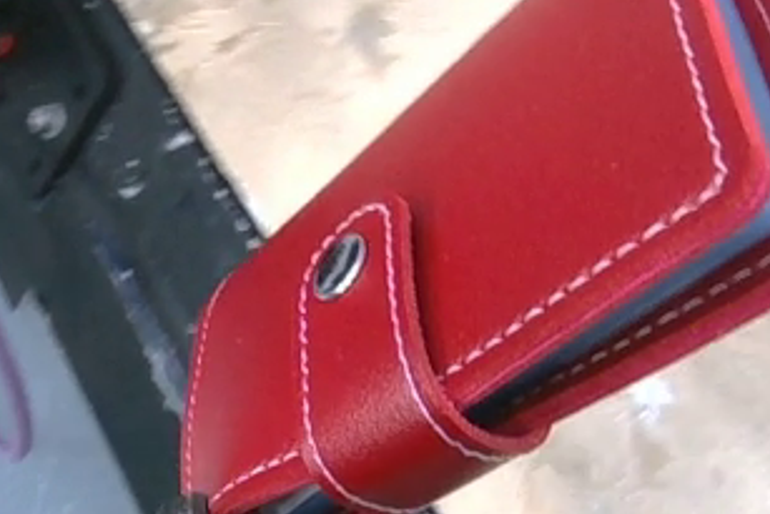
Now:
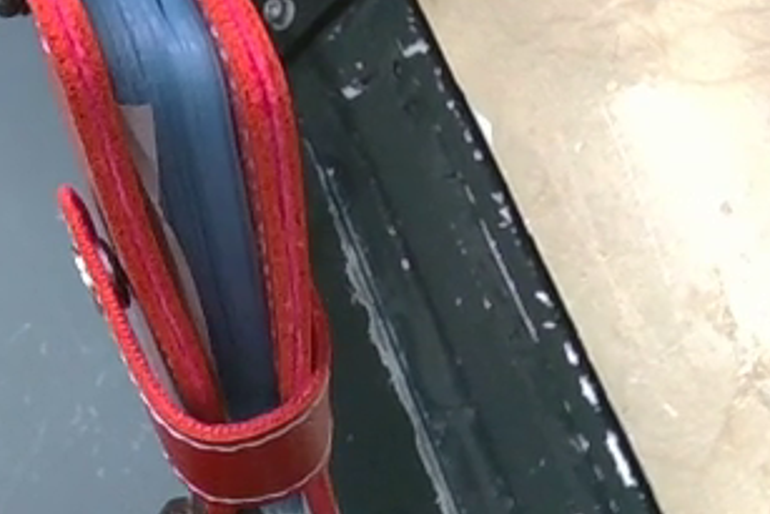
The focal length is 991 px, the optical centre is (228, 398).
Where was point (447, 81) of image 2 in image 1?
[213, 171]
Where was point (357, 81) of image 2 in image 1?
[134, 180]
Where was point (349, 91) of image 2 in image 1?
[128, 191]
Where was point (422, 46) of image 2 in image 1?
[184, 137]
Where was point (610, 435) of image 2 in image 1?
out of view
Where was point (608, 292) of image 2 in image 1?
hidden
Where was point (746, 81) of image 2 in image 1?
hidden
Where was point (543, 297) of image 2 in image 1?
hidden
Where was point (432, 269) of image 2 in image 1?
hidden
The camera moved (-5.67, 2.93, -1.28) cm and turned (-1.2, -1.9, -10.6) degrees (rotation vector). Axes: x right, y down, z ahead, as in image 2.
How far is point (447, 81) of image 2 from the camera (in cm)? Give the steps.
In image 1: (213, 171)
Lens distortion: small
Without the rotation = (213, 171) rotated by (1.2, 1.9, 10.6) degrees = (290, 153)
Shift in x = 290 - 447 = -157 px
Pixels from centre = 290 - 228 = 62 px
Depth = (focal length * move right - pixels from centre * move ahead) / shift = (991 * (-5.67) - 62 * (-1.28)) / (-157) = (-5618.97 - (-79.36)) / (-157) = -5539.61 / (-157) = 35.3 cm
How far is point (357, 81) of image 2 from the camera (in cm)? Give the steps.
In image 1: (134, 180)
Lens distortion: small
Without the rotation = (134, 180) rotated by (1.2, 1.9, 10.6) degrees = (210, 148)
Shift in x = 210 - 357 = -147 px
Pixels from centre = 210 - 228 = -18 px
Depth = (focal length * move right - pixels from centre * move ahead) / shift = (991 * (-5.67) - (-18) * (-1.28)) / (-147) = (-5618.97 - 23.04) / (-147) = -5642.01 / (-147) = 38.4 cm
